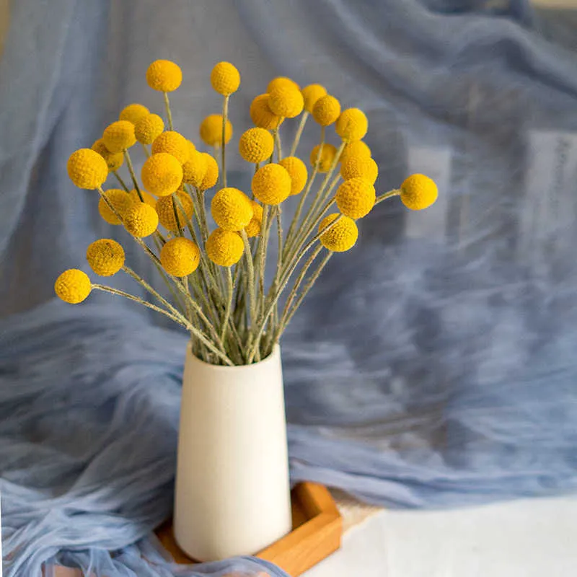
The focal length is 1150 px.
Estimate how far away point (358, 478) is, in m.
0.976
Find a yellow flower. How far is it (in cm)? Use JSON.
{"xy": [161, 174], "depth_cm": 73.6}
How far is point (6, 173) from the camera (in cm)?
95.3
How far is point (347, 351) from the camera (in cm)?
107.0
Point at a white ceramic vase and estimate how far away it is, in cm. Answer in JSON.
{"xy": [231, 459], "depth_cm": 85.0}
